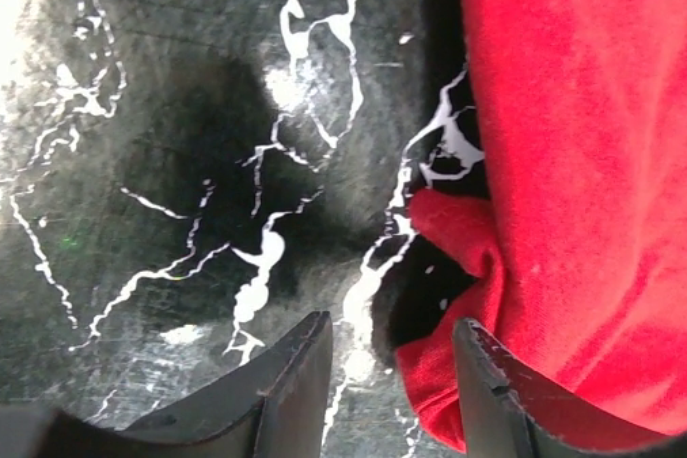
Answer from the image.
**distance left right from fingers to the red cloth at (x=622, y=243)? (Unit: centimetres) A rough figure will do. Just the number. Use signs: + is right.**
7

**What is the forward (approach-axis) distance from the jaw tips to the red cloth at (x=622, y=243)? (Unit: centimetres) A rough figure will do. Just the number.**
2

